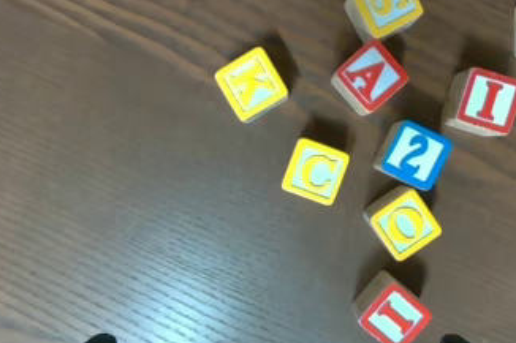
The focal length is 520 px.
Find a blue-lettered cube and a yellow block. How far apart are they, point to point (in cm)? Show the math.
Blue-lettered cube: at (413, 154), depth ~ 27.5 cm
Yellow block: at (252, 86), depth ~ 27.5 cm
Gap in the image plane ~ 9.4 cm
Depth gap = 27.5 - 27.5 = 0.0 cm
Distance = sqrt(gap in the image plane**2 + depth gap**2) = sqrt(9.4**2 + 0.0**2) = 9.4 cm
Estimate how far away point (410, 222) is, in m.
0.278
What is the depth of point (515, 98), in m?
0.271
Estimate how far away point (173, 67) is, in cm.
30.5
